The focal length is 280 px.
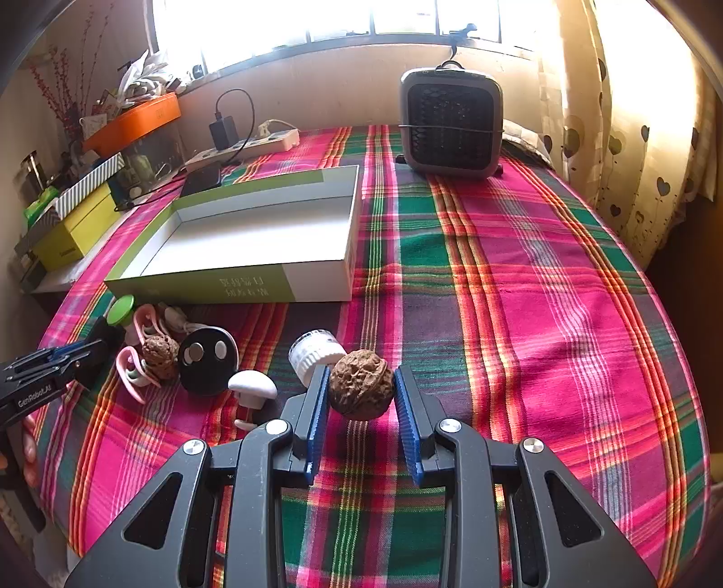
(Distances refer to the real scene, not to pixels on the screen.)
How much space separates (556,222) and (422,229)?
15.2 centimetres

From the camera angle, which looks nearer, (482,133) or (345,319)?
(345,319)

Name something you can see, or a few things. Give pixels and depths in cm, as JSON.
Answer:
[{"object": "brown walnut", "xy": [360, 385], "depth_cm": 10.7}, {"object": "black disc", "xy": [208, 359], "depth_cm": 14.3}, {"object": "white ribbed cap", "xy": [316, 350], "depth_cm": 12.9}, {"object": "grey fan heater", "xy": [452, 126], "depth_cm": 24.5}]

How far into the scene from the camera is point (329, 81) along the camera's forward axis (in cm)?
46.6

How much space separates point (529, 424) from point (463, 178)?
0.910 ft

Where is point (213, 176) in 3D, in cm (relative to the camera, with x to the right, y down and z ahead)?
(-24.1, -21.1, 38.2)

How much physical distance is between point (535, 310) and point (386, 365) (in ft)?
0.393

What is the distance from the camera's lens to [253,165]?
0.398m

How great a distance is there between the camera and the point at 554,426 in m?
0.109

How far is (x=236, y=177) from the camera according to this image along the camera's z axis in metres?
0.374

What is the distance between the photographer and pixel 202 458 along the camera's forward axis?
0.060 metres

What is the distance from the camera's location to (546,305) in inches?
6.39

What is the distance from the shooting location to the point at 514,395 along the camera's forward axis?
126 millimetres

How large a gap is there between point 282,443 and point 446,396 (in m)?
0.089

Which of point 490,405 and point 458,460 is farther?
point 490,405

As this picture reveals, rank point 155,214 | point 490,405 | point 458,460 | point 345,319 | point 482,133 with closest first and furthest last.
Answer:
point 458,460, point 490,405, point 345,319, point 482,133, point 155,214

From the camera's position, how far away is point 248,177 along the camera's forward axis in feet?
1.200

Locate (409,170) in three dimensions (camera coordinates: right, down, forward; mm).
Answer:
(62, -165, 315)
